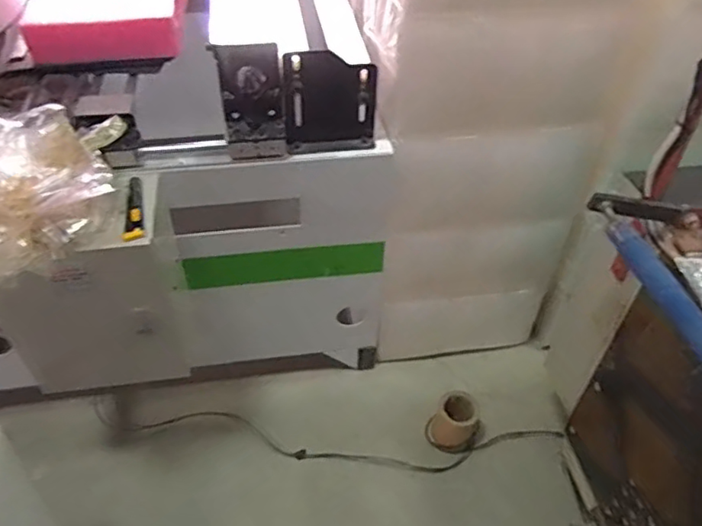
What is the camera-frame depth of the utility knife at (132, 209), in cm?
102.2
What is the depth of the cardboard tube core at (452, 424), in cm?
148.2
